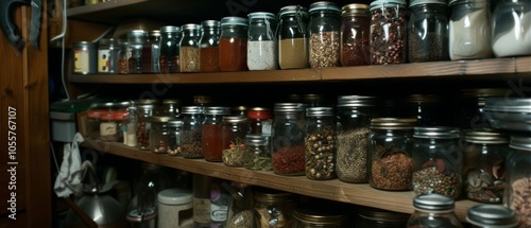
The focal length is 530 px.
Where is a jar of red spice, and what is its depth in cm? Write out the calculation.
Pixel: (288, 139)
Edges: (288, 174), (289, 103)
Size in pixels = √((289 - 288)² + (174 - 103)²) = 71 px
Real size ≈ 15.8 cm
Distance from the camera = focal length × real size / size in pixels = 530 × 15.8 / 71 = 117.9 cm
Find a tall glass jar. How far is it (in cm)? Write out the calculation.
Pixel: (320, 143)
Edges: (320, 107), (321, 179)
Size in pixels = √((321 - 320)² + (179 - 107)²) = 72 px
Real size ≈ 15.3 cm
Distance from the camera = focal length × real size / size in pixels = 530 × 15.3 / 72 = 112.6 cm
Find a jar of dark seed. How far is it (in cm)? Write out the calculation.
Pixel: (354, 136)
Edges: (349, 181), (357, 95)
Size in pixels = √((357 - 349)² + (181 - 95)²) = 86 px
Real size ≈ 17.9 cm
Distance from the camera = focal length × real size / size in pixels = 530 × 17.9 / 86 = 110.3 cm
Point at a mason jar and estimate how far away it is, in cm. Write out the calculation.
Pixel: (391, 153)
Edges: (389, 189), (392, 118)
Size in pixels = √((392 - 389)² + (189 - 118)²) = 71 px
Real size ≈ 13.7 cm
Distance from the camera = focal length × real size / size in pixels = 530 × 13.7 / 71 = 102.3 cm
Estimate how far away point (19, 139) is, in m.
1.577
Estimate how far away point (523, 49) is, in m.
0.843
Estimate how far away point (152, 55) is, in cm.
152.2
